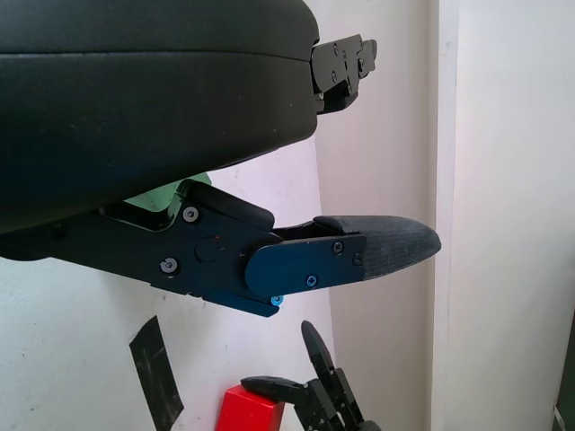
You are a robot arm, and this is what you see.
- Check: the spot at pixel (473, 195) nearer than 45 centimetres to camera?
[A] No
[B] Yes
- [A]
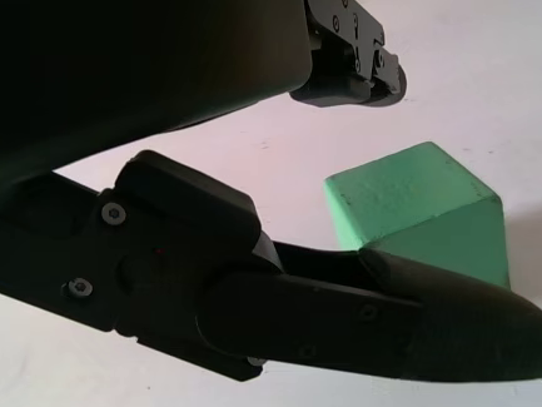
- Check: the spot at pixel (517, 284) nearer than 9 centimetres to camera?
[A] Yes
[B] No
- [B]
